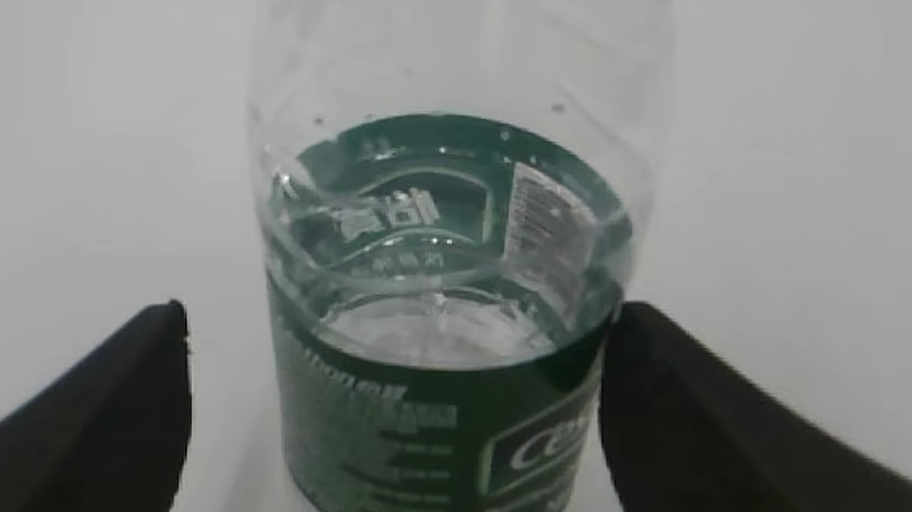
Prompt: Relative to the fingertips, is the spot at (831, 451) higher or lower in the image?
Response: lower

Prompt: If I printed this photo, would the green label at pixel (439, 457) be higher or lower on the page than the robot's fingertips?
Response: lower

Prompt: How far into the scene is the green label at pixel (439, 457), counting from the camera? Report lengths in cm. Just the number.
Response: 12.1

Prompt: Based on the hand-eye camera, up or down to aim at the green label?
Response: down

